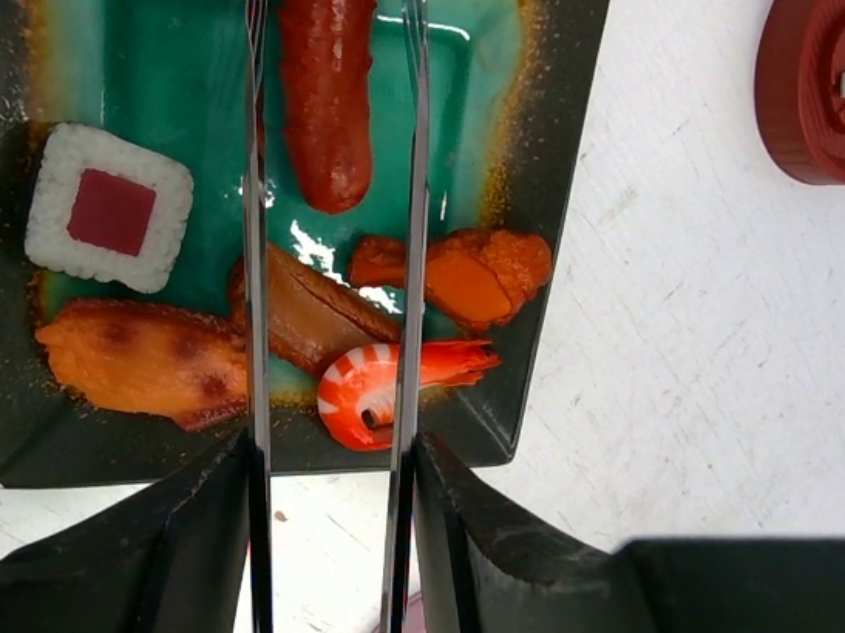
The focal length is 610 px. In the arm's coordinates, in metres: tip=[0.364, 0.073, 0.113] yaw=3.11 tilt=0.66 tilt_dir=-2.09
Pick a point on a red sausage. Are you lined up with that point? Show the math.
Red sausage: pixel (326, 62)
Going straight down, the gripper lands at: (271, 366)
Error right in the picture ≈ 0.016 m
Error up in the picture ≈ 0.094 m
Picture right, in the arm's axes = (cos(yaw), sin(yaw)) = (cos(3.11), sin(3.11)) = (-1.000, 0.032)
Picture up, in the arm's axes = (-sin(yaw), cos(yaw)) = (-0.032, -1.000)
Move = error right × picture right + error up × picture up = 0.016 × (-1.000, 0.032) + 0.094 × (-0.032, -1.000) = (-0.019, -0.093) m
Goal = tip + move = (0.364, 0.073) + (-0.019, -0.093) = (0.345, -0.020) m
Length of the move = √((-0.019)² + (-0.093)²) = 0.095 m
Lined up (within 0.02 m)? 0.095 ≥ 0.02, so no
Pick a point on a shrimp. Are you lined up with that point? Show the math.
Shrimp: pixel (357, 386)
Going straight down, the gripper lands at: (271, 366)
Error right in the picture ≈ 0.029 m
Error up in the picture ≈ -0.009 m
Picture right, in the arm's axes = (cos(yaw), sin(yaw)) = (cos(3.11), sin(3.11)) = (-1.000, 0.032)
Picture up, in the arm's axes = (-sin(yaw), cos(yaw)) = (-0.032, -1.000)
Move = error right × picture right + error up × picture up = 0.029 × (-1.000, 0.032) + (-0.009) × (-0.032, -1.000) = (-0.029, 0.010) m
Goal = tip + move = (0.364, 0.073) + (-0.029, 0.010) = (0.335, 0.083) m
Length of the move = √((-0.029)² + 0.010²) = 0.031 m
Lined up (within 0.02 m)? 0.031 ≥ 0.02, so no
